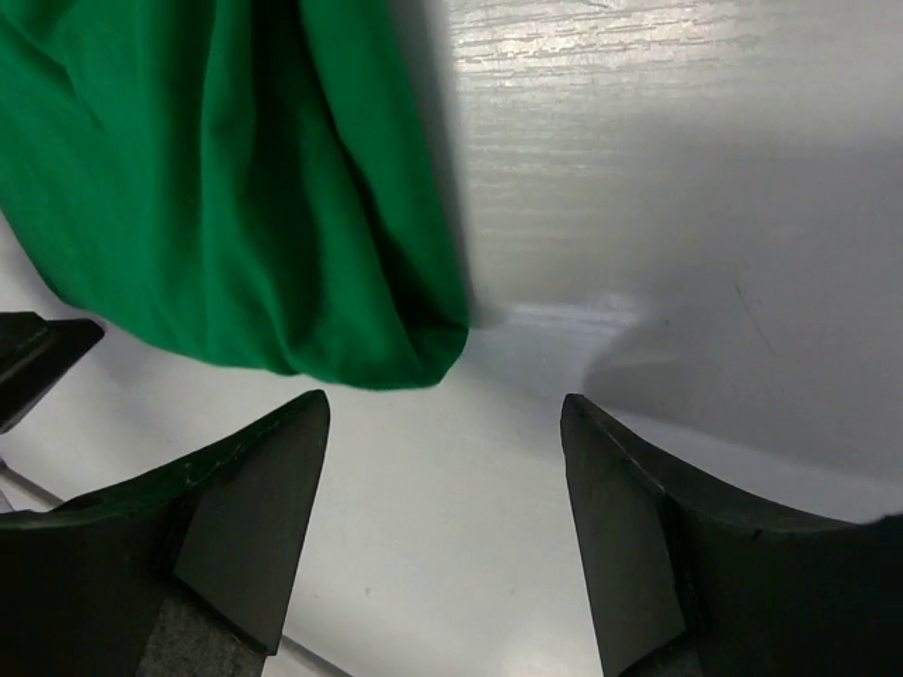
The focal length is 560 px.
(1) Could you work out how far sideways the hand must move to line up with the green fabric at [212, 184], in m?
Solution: 0.056 m to the left
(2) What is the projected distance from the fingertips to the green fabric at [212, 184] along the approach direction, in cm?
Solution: 3.2 cm
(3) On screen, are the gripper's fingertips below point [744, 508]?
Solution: no
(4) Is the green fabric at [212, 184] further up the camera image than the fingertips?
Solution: yes
